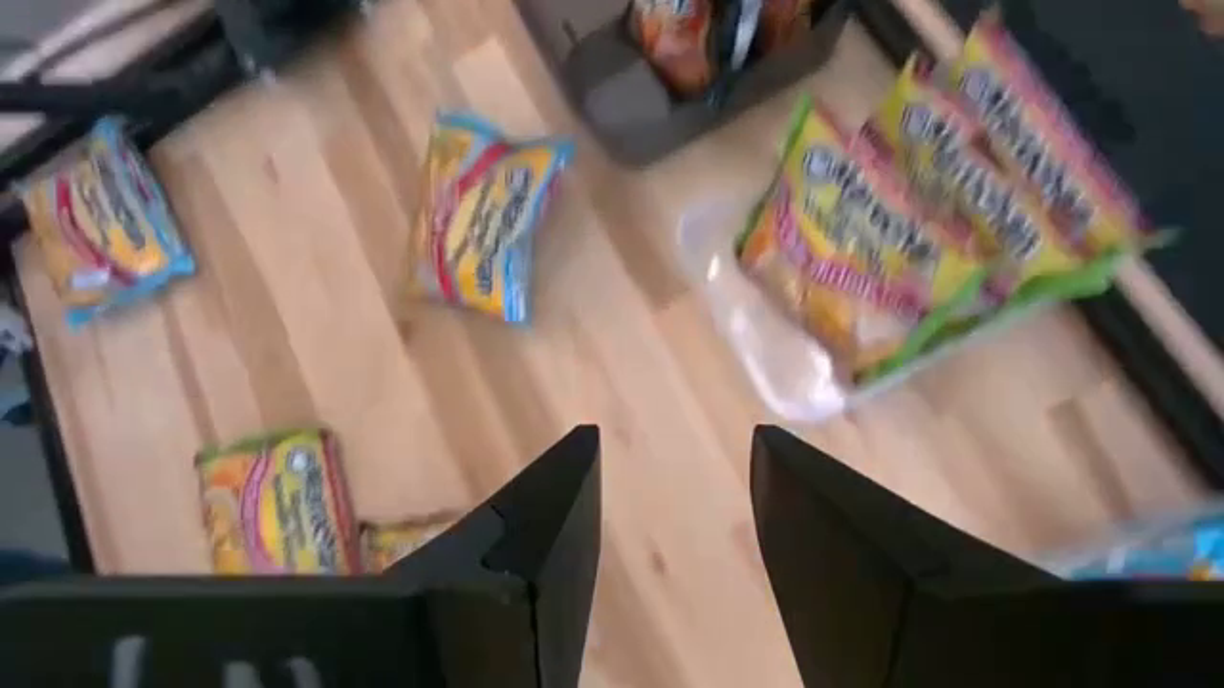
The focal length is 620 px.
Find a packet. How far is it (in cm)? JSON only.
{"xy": [278, 516], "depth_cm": 42.7}
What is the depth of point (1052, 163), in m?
0.286
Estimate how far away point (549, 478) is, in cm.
8.1
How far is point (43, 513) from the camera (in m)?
0.515
